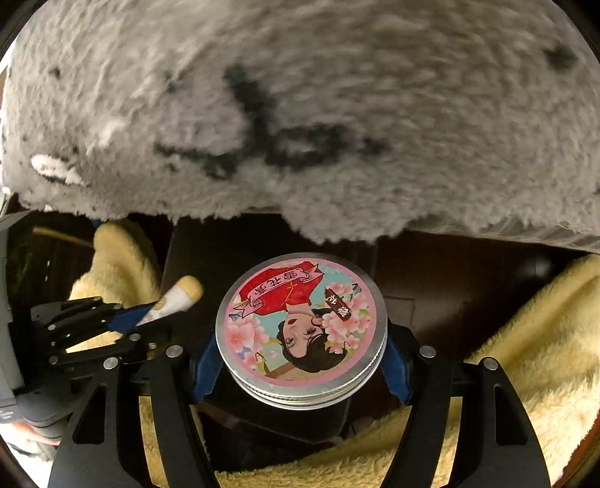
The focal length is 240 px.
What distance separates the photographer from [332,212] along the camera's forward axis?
0.299ft

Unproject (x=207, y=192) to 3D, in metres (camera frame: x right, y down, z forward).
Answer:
(-0.054, -0.031, 0.129)

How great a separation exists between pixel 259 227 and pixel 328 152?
13.3cm

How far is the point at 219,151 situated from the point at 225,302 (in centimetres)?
6.1

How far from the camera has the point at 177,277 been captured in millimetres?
206

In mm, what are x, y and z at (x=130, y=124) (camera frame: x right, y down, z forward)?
(-69, -49, 69)

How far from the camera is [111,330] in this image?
0.388 feet

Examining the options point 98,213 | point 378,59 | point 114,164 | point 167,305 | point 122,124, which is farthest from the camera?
point 98,213

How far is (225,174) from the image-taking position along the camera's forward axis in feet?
0.343

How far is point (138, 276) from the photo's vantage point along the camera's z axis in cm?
33.8

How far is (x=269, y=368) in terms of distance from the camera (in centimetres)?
6.9

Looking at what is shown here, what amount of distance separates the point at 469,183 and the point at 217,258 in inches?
7.59

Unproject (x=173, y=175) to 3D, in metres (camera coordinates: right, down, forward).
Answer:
(-0.069, -0.038, 0.113)

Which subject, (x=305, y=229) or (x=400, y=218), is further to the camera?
(x=305, y=229)

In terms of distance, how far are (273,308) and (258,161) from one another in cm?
5.6

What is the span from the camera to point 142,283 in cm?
33.1

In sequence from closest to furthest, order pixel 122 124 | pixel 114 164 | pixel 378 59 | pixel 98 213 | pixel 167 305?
pixel 378 59 → pixel 122 124 → pixel 114 164 → pixel 167 305 → pixel 98 213

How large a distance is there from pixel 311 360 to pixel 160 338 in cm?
10.7

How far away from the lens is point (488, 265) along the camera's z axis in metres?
0.219

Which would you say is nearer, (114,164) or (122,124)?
(122,124)

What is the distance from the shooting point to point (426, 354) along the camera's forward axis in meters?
0.069
